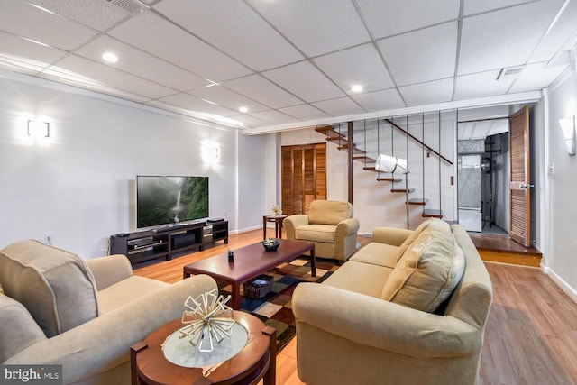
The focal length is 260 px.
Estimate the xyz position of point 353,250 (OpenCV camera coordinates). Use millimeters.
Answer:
(1021, 902, 4082)

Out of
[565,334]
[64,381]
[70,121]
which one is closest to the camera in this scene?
[64,381]

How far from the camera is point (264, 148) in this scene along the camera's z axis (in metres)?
7.16

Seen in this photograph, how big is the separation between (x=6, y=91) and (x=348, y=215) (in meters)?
4.64

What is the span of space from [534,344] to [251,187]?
222 inches

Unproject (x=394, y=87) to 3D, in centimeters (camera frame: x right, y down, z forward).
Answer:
(146, -144, 360)

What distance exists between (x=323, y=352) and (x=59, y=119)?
4.16 metres

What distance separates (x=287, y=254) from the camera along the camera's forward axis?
2.83 metres

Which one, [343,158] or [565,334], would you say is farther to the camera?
[343,158]

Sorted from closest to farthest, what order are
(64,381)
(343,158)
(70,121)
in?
(64,381), (70,121), (343,158)

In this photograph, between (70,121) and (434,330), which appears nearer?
(434,330)

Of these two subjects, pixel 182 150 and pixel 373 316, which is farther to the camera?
pixel 182 150

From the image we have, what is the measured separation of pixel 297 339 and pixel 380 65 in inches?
111

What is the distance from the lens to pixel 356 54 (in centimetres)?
267

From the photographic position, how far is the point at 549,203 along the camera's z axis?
3436 millimetres

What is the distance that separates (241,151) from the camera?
20.7ft

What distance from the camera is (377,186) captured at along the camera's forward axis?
5.80m

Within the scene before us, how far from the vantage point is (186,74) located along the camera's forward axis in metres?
3.14

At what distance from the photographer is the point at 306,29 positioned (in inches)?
87.6

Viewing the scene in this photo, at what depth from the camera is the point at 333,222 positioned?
427 centimetres

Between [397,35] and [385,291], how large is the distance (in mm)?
2170

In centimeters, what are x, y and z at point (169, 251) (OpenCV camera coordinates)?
(-188, 92, 411)

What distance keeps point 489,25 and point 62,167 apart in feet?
16.1
